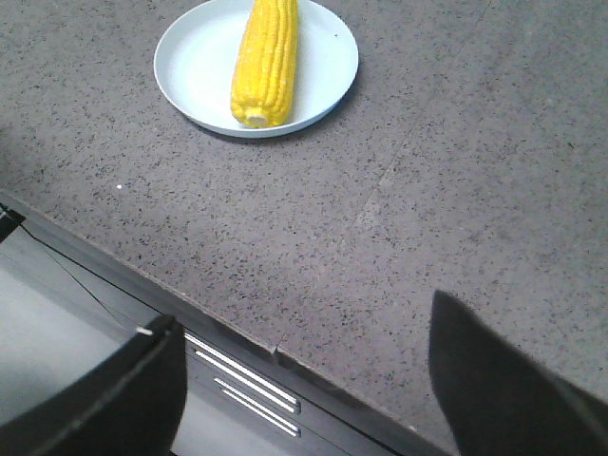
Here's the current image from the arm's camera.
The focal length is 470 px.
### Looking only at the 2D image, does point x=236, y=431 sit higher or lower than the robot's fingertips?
lower

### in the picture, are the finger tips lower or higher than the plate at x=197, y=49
lower

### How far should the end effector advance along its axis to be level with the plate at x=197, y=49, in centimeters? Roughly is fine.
38cm

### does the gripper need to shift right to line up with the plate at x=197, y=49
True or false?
false

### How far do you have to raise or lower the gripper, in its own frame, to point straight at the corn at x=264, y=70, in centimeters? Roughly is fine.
5cm up

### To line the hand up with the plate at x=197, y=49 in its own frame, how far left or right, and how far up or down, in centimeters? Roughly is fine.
11cm to the left, 6cm up

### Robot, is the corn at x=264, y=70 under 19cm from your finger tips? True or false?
false

